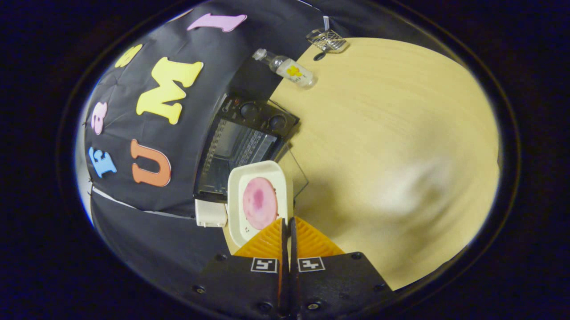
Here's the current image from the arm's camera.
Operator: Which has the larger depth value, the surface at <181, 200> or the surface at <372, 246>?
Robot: The surface at <181, 200>
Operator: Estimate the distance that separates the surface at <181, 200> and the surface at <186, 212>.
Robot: 6.0 in
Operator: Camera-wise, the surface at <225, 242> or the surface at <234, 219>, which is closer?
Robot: The surface at <234, 219>
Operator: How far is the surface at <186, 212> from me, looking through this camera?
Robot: 32.6 in
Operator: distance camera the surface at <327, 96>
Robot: 11.7 in
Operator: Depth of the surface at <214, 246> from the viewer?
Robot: 21.9 in
